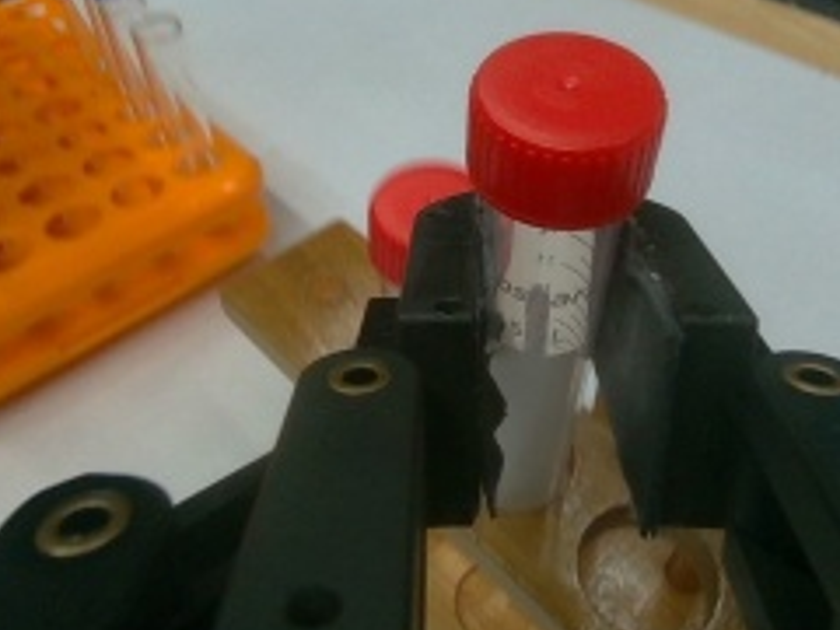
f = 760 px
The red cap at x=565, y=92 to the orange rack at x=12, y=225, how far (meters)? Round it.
Roughly 0.23 meters in a straight line.
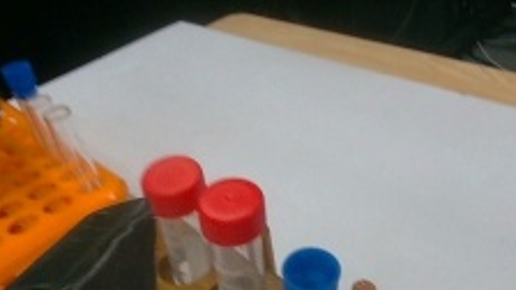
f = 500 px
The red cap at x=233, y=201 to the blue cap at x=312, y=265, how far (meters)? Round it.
Roughly 0.03 meters in a straight line.
